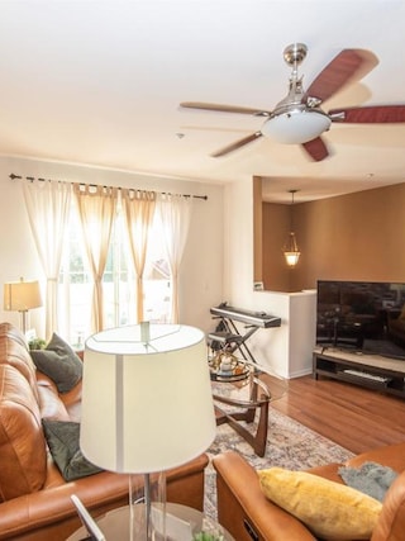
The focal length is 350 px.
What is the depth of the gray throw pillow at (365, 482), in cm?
154.7
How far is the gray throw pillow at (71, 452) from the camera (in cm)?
144.4
